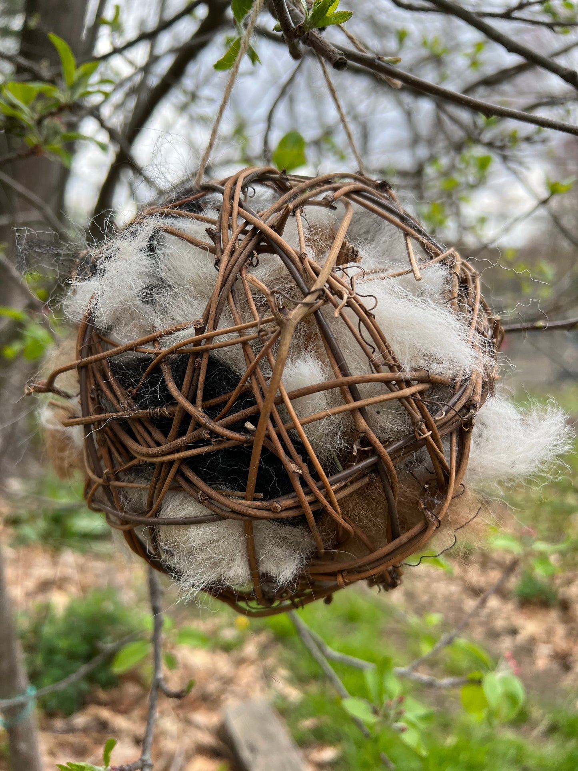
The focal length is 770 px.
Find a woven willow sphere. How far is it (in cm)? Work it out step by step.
Location: (248, 403)
Opposite edges: (225, 600), (333, 176)
Apparent size = √((333 − 225)² + (600 − 176)²) = 438 px
Physical size ≈ 14.8 cm
Distance from the camera = focal length × physical size / apparent size = 770 × 14.8 / 438 = 26.0 cm
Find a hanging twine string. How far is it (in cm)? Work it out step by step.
Location: (341, 114)
Opposite edges: (318, 55), (363, 173)
Apparent size = √((363 − 318)² + (173 − 55)²) = 126 px
Physical size ≈ 4.8 cm
Distance from the camera = focal length × physical size / apparent size = 770 × 4.8 / 126 = 29.3 cm
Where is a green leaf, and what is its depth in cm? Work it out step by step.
Location: (65, 59)
Opposite edges: (53, 32), (73, 84)
Apparent size = √((73 − 53)² + (84 − 32)²) = 56 px
Physical size ≈ 2.7 cm
Distance from the camera = focal length × physical size / apparent size = 770 × 2.7 / 56 = 37.1 cm
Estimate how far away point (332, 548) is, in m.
0.267
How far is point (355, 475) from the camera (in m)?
0.249
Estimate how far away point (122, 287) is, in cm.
27.3
